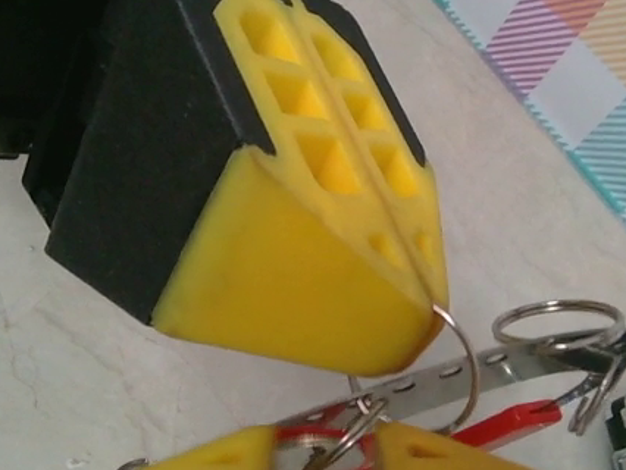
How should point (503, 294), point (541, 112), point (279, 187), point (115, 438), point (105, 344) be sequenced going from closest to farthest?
point (279, 187), point (115, 438), point (105, 344), point (503, 294), point (541, 112)

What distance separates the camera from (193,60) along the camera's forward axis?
78 mm

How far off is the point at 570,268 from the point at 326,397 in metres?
0.281

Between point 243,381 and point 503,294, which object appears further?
point 503,294

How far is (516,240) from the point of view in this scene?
0.517 meters

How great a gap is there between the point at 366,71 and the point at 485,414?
34.4 centimetres

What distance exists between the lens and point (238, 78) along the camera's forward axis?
3.14 inches

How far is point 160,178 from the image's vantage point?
0.085 meters

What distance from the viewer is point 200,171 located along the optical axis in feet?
0.260

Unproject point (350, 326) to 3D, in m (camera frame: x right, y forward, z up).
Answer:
(0.006, 0.085, -0.013)

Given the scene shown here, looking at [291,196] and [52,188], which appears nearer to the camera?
[291,196]

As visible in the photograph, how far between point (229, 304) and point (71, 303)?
297 millimetres

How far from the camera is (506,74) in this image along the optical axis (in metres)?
0.711

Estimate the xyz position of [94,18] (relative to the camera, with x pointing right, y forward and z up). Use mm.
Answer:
(-39, 103, 39)

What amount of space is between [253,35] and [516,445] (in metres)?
0.378

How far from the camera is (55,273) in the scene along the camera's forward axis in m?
0.354

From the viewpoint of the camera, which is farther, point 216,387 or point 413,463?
point 216,387

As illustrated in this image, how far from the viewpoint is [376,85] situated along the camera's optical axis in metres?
0.113

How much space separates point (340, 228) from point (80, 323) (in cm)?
30.3

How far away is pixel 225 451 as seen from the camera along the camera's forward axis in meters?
0.081

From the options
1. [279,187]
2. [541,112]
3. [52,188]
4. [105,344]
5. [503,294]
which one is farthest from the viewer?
[541,112]

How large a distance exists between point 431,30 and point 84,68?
64.7cm

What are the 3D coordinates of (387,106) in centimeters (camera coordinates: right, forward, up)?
(1.4, 11.1, 2.5)
